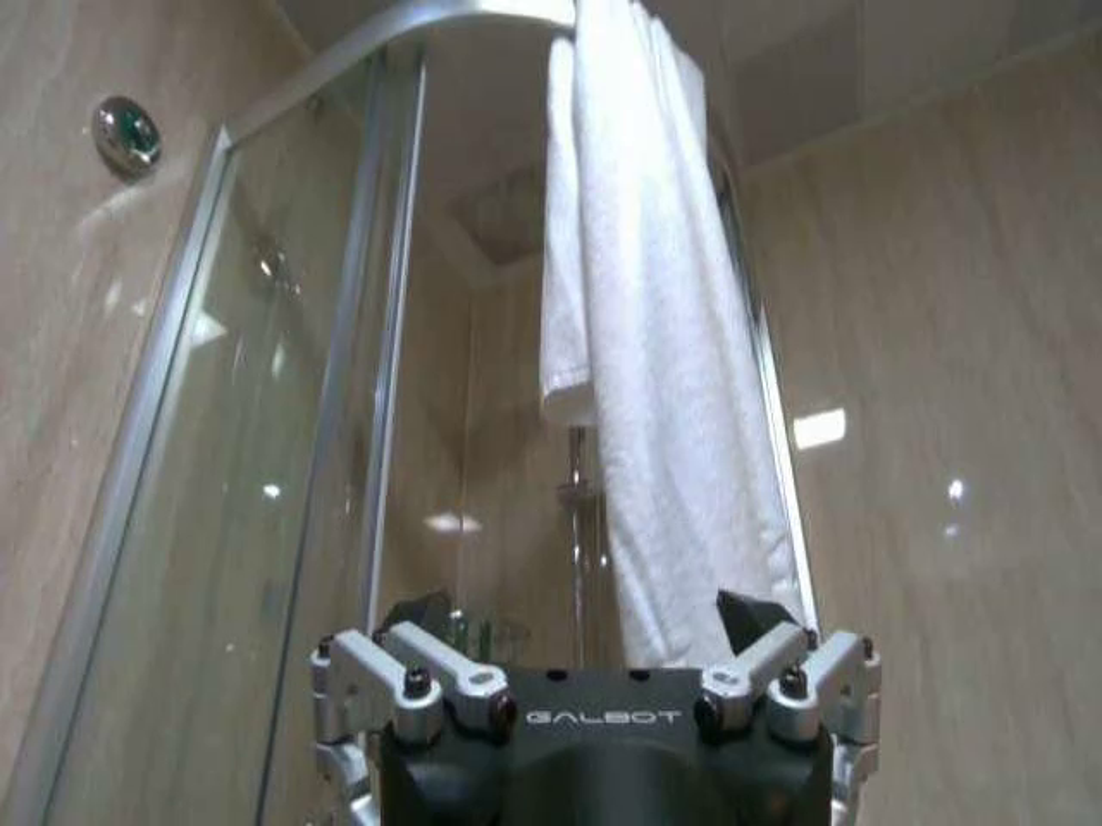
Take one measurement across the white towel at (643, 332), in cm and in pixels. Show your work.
Physical span: about 23.5 cm
Opposite edges: (542, 351), (745, 313)
Apparent span = sqrt((745 - 542)^2 + (351 - 313)^2) = 207 px
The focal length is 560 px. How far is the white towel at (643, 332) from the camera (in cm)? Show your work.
Depth = focal length * physical span / apparent span = 560 * 23.5 / 207 = 63.6 cm
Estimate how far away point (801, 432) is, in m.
1.270
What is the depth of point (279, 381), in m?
0.764
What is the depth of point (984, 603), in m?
1.023
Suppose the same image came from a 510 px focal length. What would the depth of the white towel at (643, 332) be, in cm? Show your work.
Depth = focal length * physical span / apparent span = 510 * 23.5 / 207 = 57.9 cm
